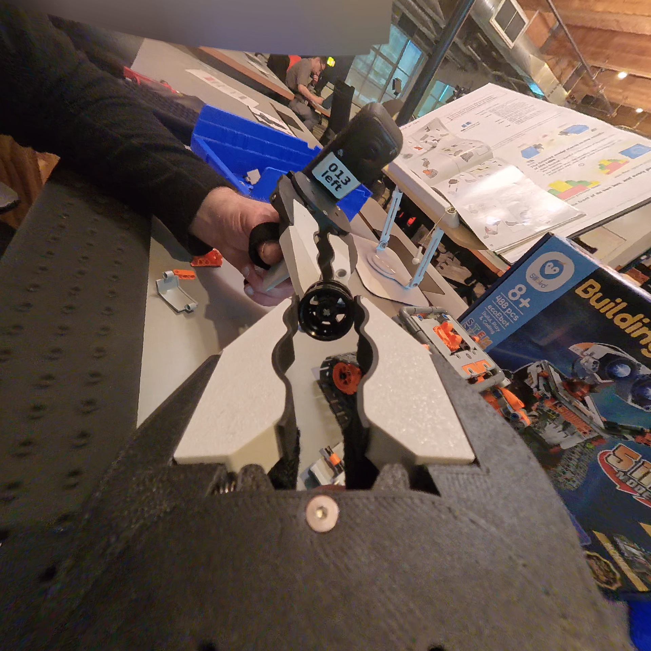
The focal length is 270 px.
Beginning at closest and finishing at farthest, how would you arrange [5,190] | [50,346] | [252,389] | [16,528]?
[252,389] → [16,528] → [50,346] → [5,190]

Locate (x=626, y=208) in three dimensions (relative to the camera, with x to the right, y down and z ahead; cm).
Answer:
(38.2, -14.8, 34.7)

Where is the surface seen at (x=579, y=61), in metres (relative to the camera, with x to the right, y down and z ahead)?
(4.299, -4.465, 4.620)

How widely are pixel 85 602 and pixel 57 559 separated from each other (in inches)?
5.82

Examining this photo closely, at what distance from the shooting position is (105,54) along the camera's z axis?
0.71 m

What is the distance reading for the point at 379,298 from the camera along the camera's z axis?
50.6cm

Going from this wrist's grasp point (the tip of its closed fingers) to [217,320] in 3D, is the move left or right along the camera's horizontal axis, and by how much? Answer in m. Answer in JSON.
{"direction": "left", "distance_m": 0.118}

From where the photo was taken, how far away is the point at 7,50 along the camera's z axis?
24.1 cm

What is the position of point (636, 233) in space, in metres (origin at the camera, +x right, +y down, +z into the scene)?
(5.674, -1.679, 4.982)

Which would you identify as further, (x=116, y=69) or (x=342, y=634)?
(x=116, y=69)

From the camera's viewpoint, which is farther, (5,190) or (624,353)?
(5,190)

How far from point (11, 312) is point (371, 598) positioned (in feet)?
0.92

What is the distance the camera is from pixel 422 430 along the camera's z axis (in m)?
0.07

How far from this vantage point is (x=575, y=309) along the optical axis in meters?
0.30

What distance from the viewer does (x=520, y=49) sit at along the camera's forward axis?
447.2cm

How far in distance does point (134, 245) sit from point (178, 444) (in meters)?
0.31

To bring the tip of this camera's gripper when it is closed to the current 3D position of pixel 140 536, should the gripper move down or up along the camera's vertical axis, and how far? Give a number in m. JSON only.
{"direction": "down", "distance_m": 0.052}

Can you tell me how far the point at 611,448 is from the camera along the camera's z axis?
26.9 cm

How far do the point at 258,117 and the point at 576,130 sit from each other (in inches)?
42.49

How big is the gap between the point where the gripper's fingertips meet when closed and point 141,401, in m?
0.17

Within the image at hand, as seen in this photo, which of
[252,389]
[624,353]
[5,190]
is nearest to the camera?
[252,389]

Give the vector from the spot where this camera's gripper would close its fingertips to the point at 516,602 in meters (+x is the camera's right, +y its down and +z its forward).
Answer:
(0.027, 0.055, -0.112)

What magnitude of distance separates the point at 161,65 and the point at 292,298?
1.38 metres

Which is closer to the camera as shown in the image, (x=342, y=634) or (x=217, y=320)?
(x=342, y=634)

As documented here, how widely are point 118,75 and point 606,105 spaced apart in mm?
7675

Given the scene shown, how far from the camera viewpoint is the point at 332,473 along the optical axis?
0.24m

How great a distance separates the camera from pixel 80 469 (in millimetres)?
155
